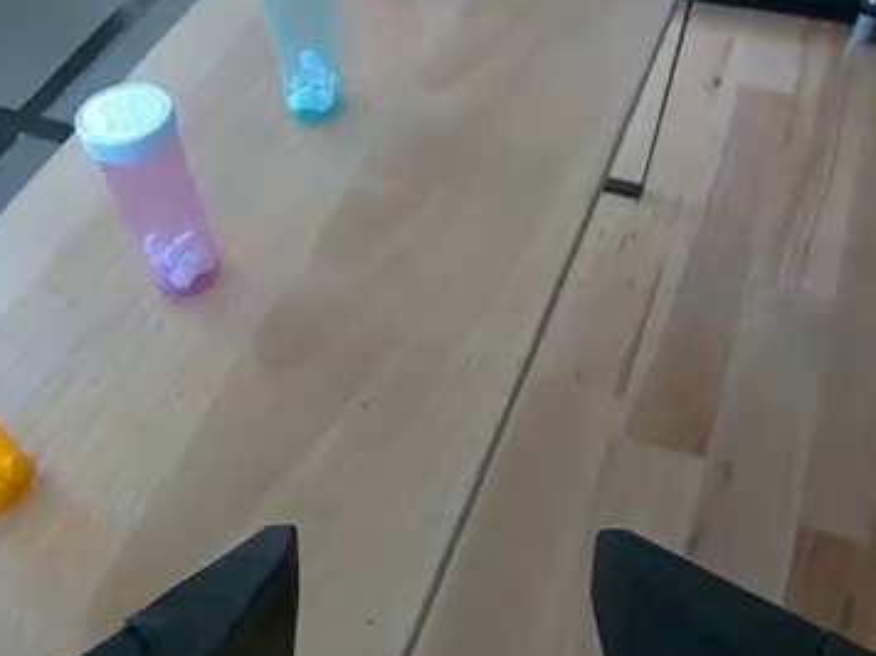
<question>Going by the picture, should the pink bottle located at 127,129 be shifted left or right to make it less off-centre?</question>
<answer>right</answer>
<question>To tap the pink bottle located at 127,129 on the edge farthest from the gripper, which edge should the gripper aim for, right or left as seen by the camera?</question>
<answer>left</answer>
